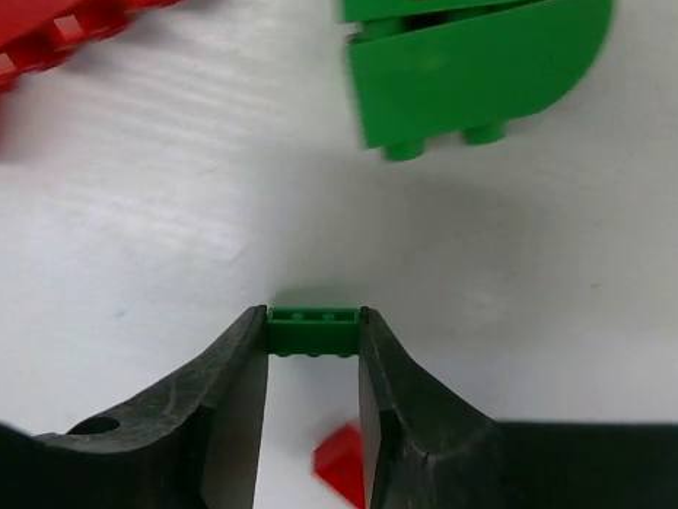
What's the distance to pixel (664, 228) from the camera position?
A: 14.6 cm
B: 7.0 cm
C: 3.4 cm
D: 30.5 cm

A: 14.6 cm

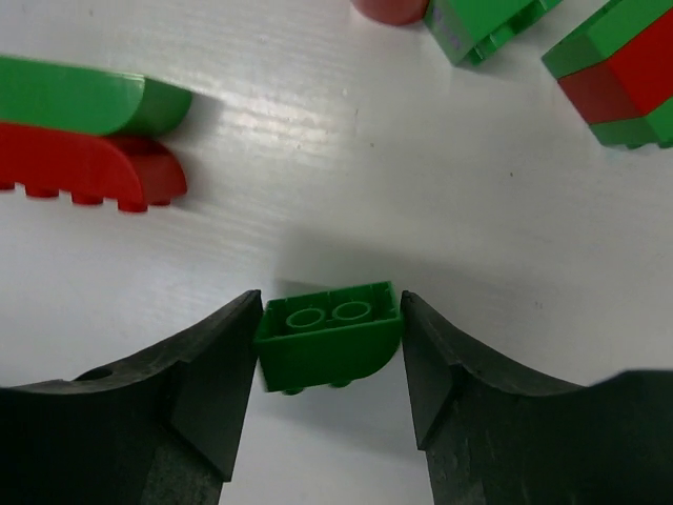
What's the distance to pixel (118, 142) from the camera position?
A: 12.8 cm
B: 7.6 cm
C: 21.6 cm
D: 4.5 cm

A: 12.8 cm

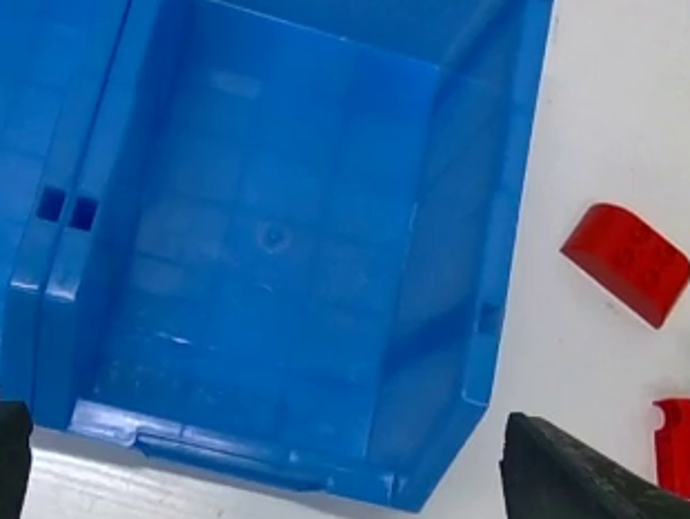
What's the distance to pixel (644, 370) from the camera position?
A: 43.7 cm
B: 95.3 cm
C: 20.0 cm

A: 43.7 cm

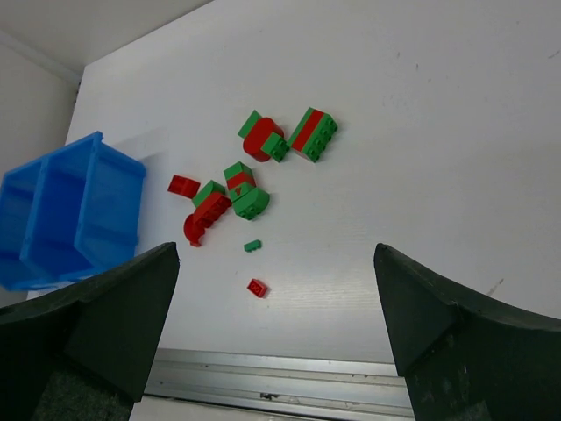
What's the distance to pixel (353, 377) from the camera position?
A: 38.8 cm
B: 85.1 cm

A: 38.8 cm

